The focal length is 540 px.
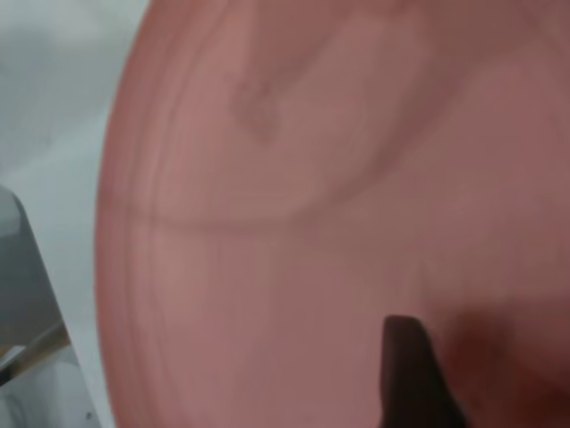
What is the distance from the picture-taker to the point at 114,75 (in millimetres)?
398

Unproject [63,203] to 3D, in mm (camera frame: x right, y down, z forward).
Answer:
(-153, -7, 380)

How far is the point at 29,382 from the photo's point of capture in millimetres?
715

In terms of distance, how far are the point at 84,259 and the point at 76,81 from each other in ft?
0.449

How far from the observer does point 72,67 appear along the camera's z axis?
0.410 m

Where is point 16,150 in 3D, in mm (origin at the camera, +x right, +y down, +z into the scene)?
(-198, -47, 405)

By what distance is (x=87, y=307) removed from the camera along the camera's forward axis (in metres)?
0.350

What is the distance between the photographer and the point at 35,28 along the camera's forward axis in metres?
0.434

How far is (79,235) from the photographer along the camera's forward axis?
0.368 metres

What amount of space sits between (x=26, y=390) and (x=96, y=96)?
1.607 feet

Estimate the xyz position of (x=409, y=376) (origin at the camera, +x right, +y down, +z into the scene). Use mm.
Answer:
(22, 29, 96)

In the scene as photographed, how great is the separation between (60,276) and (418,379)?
319 millimetres

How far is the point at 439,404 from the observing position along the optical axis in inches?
3.45

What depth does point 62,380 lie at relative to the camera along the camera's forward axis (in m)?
0.700

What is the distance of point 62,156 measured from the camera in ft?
1.285
